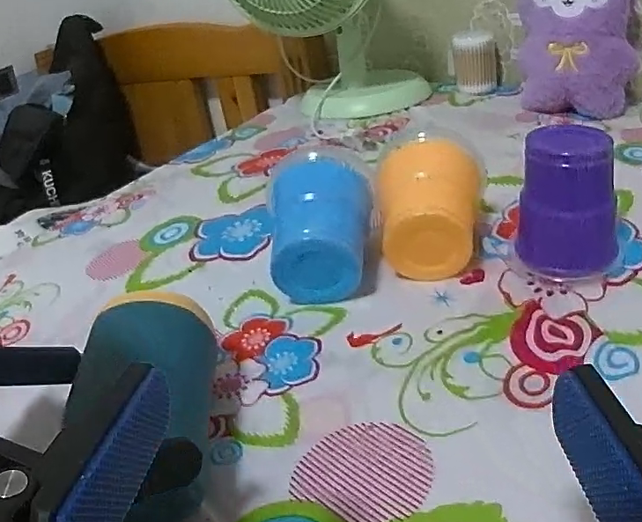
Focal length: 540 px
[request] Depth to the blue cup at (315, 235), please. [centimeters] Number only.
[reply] 30.4
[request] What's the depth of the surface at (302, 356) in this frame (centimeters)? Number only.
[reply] 29.2
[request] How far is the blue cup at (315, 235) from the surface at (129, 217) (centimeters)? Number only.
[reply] 26.8
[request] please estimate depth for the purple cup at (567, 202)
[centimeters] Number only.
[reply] 28.0
